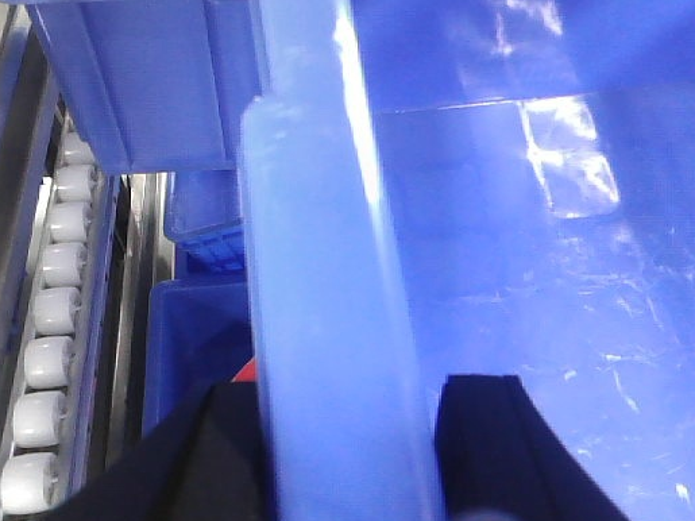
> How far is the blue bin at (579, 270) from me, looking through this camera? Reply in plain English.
The distance between the lens and the blue bin at (579, 270) is 29 centimeters.
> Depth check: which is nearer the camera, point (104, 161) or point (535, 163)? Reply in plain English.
Of point (104, 161) and point (535, 163), the lower depth value goes to point (535, 163).
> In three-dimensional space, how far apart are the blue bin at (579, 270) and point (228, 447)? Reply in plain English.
Taking depth into account, the blue bin at (579, 270) and point (228, 447) are 23 centimeters apart.
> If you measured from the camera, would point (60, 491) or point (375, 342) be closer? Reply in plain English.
Of point (60, 491) and point (375, 342), the lower depth value goes to point (375, 342).
